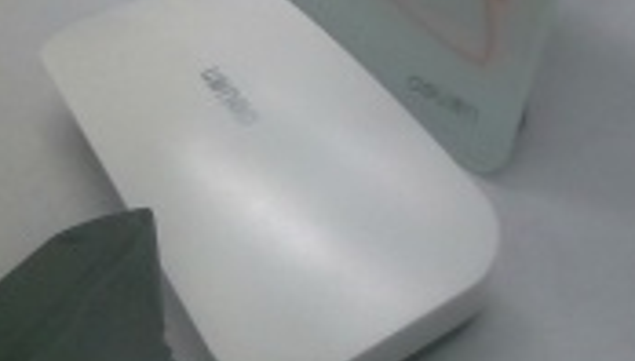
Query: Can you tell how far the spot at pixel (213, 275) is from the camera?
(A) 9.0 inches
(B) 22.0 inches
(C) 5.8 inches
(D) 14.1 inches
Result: C
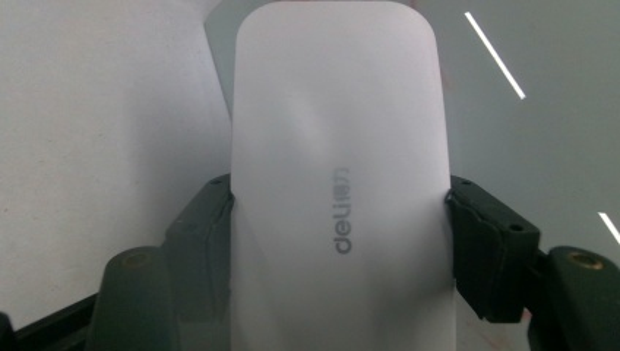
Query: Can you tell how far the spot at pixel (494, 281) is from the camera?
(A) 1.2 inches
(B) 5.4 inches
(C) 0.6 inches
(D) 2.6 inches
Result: D
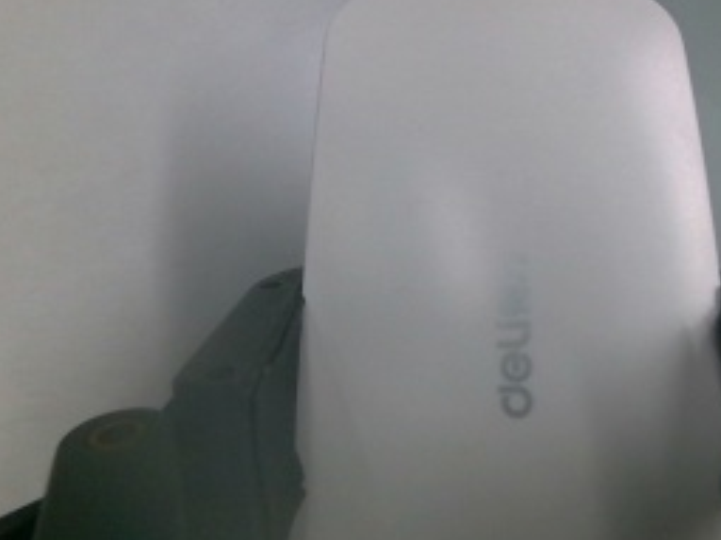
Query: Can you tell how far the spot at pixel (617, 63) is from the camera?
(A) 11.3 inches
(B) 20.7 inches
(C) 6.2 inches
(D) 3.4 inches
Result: D
